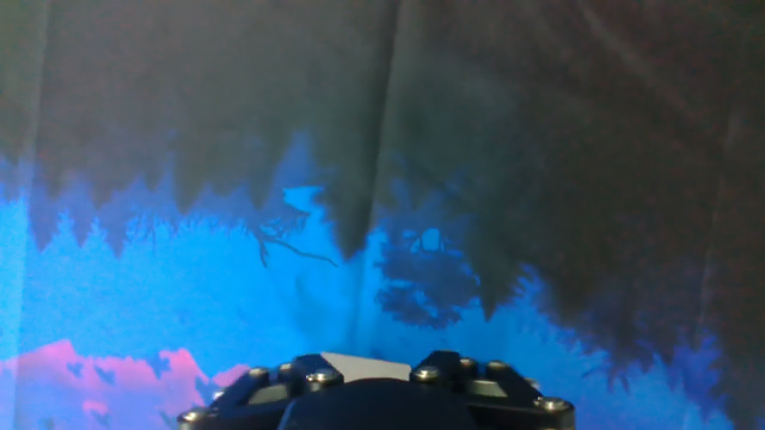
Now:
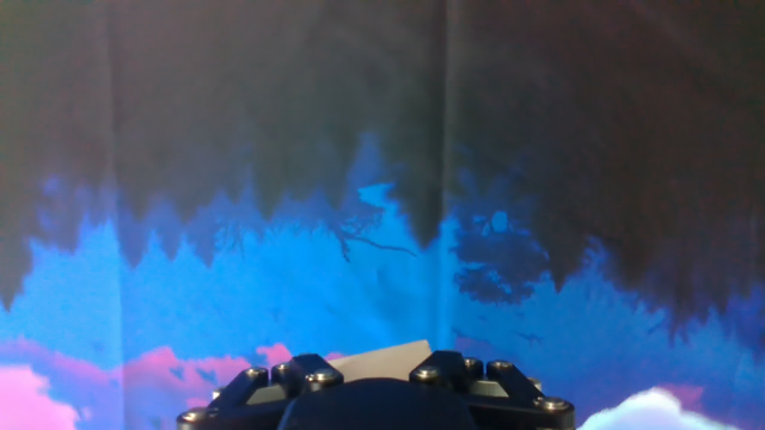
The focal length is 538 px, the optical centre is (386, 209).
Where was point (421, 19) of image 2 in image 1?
[364, 21]
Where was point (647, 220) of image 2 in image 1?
[588, 253]
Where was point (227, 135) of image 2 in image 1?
[151, 121]
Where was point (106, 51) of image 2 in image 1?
[38, 25]
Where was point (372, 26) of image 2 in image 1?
[312, 24]
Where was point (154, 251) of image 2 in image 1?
[62, 235]
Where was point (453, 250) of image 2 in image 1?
[378, 264]
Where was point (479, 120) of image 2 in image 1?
[417, 130]
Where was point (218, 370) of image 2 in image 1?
[117, 371]
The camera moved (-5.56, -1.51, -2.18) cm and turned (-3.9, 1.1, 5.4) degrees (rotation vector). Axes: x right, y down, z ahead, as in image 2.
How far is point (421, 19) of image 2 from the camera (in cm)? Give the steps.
Match in image 1: (364, 21)
Lens distortion: small
Without the rotation = (364, 21) rotated by (3.9, -1.1, -5.4) degrees = (333, -18)
Parallax in x = 333 - 421 = -88 px
Pixels from centre = 333 - 386 = -53 px
Depth = (focal length * move right - pixels from centre * move ahead) / parallax = (538 * (-5.56) - (-53) * (-2.18)) / (-88) = (-2991.28 - 115.54) / (-88) = -3106.82 / (-88) = 35.3 cm
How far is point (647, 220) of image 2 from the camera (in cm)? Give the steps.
Match in image 1: (588, 253)
Lens distortion: small
Without the rotation = (588, 253) rotated by (3.9, -1.1, -5.4) degrees = (577, 198)
Parallax in x = 577 - 647 = -70 px
Pixels from centre = 577 - 386 = 191 px
Depth = (focal length * move right - pixels from centre * move ahead) / parallax = (538 * (-5.56) - 191 * (-2.18)) / (-70) = (-2991.28 - (-416.38)) / (-70) = -2574.9 / (-70) = 36.8 cm
